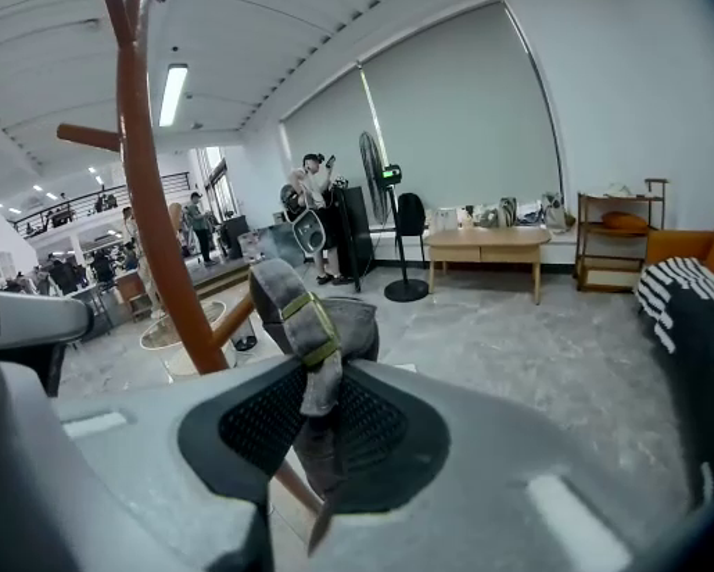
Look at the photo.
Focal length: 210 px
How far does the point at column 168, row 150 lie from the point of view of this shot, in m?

It's roughly 2.2 meters from the lens.

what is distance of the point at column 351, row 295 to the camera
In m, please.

Roughly 2.1 meters.

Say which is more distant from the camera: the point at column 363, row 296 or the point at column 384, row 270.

Farther: the point at column 384, row 270

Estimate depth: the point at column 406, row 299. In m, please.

Somewhere near 1.8 meters.

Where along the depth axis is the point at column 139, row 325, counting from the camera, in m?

Close to 2.1 meters.

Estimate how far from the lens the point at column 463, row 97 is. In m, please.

I'd say 1.5 meters.

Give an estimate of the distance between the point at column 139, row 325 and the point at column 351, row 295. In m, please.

3.2 meters or so.

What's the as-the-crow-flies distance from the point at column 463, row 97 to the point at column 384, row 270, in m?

I'd say 2.0 meters.

